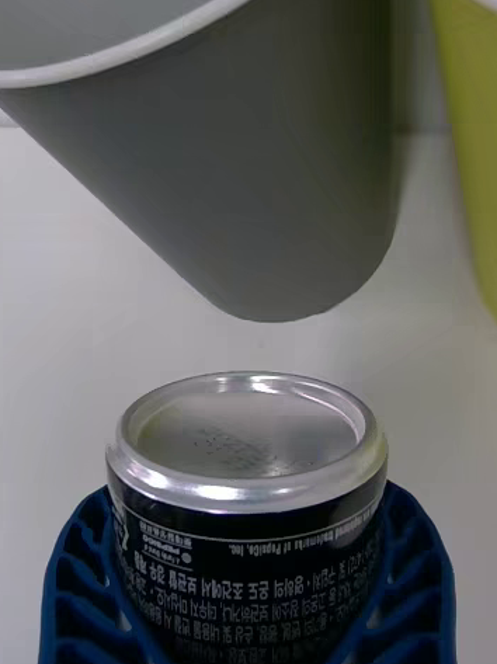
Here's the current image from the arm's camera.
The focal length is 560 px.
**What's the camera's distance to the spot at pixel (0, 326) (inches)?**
17.6

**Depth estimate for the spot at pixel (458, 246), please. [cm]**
35.0

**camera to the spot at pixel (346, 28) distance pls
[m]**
0.183

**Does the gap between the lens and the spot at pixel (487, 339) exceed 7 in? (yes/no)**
yes

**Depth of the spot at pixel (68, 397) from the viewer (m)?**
0.394

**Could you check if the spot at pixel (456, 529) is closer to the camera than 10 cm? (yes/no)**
no

